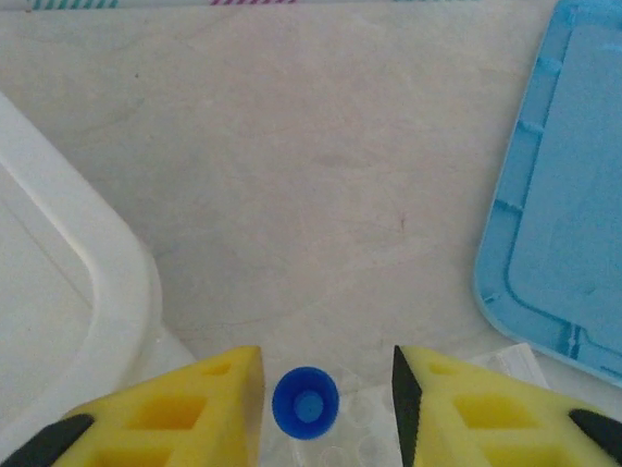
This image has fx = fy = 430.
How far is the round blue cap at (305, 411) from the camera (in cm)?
9.6
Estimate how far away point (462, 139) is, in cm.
33.0
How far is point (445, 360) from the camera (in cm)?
8.2
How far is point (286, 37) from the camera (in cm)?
38.6
